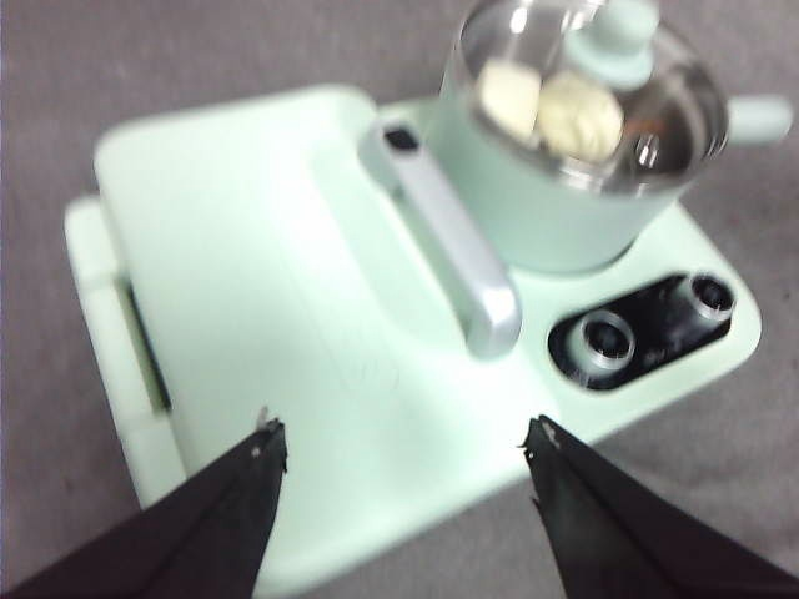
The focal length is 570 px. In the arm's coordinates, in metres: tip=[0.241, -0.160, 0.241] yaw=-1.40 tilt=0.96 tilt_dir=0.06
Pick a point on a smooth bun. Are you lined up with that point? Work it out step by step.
Smooth bun: at (509, 99)
Where the gripper would land if it went straight down: (361, 553)
Gap right in the picture ~ 0.070 m
Gap up in the picture ~ 0.229 m
Picture right, in the arm's axes = (cos(yaw), sin(yaw)) = (cos(-1.40), sin(-1.40)) = (0.170, -0.985)
Picture up, in the arm's axes = (-sin(yaw), cos(yaw)) = (0.985, 0.170)
Move = gap right * picture right + gap up * picture up = 0.070 * (0.170, -0.985) + 0.229 * (0.985, 0.170) = (0.237, -0.030) m
New position = tip + move = (0.241, -0.160) + (0.237, -0.030) = (0.478, -0.190) m
Length of the move = sqrt(0.237**2 + (-0.030)**2) = 0.239 m
Lined up (within 0.02 m)? 0.239 >= 0.02, so no
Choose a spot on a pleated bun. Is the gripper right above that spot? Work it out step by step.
Pleated bun: at (578, 119)
Where the gripper would land if it went straight down: (361, 553)
Gap right in the picture ~ 0.114 m
Gap up in the picture ~ 0.229 m
Picture right, in the arm's axes = (cos(yaw), sin(yaw)) = (cos(-1.40), sin(-1.40)) = (0.170, -0.985)
Picture up, in the arm's axes = (-sin(yaw), cos(yaw)) = (0.985, 0.170)
Move = gap right * picture right + gap up * picture up = 0.114 * (0.170, -0.985) + 0.229 * (0.985, 0.170) = (0.245, -0.073) m
New position = tip + move = (0.241, -0.160) + (0.245, -0.073) = (0.486, -0.233) m
Length of the move = sqrt(0.245**2 + (-0.073)**2) = 0.256 m
Lined up (within 0.02 m)? 0.256 >= 0.02, so no
